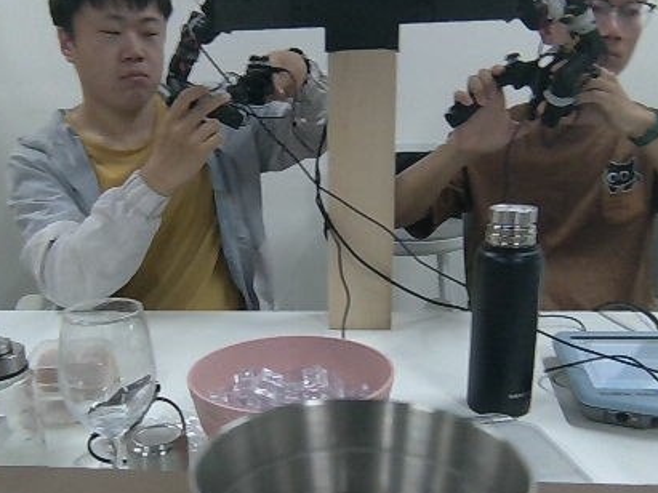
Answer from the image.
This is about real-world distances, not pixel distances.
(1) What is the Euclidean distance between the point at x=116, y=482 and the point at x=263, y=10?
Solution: approximately 0.726m
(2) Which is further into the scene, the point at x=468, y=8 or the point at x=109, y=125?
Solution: the point at x=109, y=125
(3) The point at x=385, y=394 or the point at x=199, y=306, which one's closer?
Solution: the point at x=385, y=394
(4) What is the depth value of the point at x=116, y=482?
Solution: approximately 0.489m
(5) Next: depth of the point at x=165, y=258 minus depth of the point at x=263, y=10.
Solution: approximately 0.197m
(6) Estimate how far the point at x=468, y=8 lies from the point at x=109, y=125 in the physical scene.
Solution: approximately 0.588m
